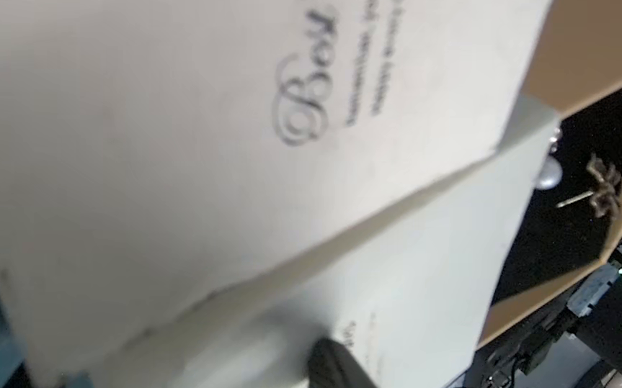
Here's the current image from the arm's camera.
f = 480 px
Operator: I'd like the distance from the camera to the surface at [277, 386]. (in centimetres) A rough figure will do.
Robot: The z-distance from the camera to the surface at [277, 386] is 9 centimetres.
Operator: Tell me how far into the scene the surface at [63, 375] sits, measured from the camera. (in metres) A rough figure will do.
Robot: From the viewpoint of this photo, the surface at [63, 375] is 0.06 metres away.
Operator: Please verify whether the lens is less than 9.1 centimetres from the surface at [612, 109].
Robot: no
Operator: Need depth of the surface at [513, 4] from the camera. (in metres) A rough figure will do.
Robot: From the viewpoint of this photo, the surface at [513, 4] is 0.07 metres away.
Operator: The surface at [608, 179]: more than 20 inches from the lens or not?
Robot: no
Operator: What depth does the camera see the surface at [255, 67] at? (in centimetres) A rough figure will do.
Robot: Relative to the camera, the surface at [255, 67] sits at a depth of 5 centimetres.
